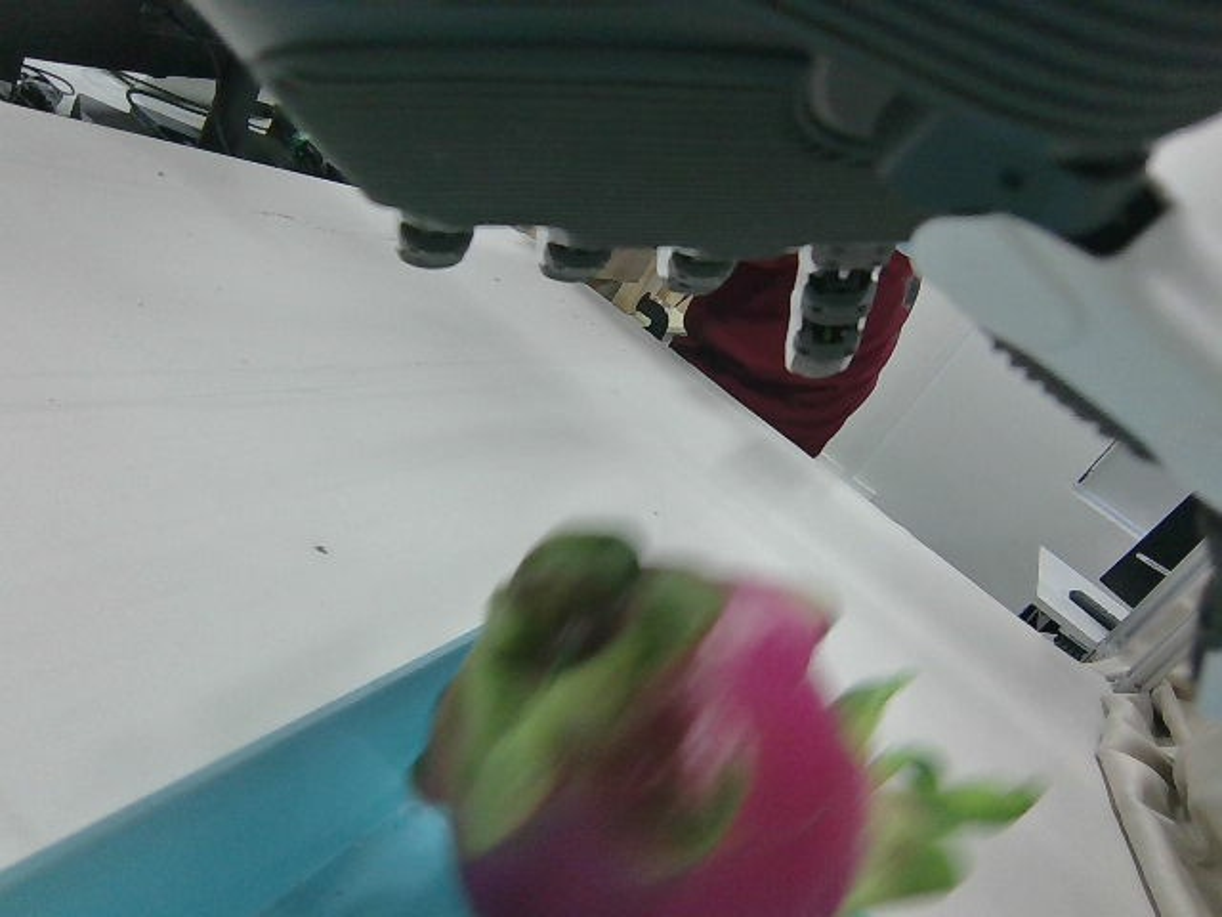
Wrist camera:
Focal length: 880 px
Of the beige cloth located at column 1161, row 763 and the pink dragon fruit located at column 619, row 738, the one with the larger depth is the beige cloth.
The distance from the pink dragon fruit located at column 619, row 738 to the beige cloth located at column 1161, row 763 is 94 cm.
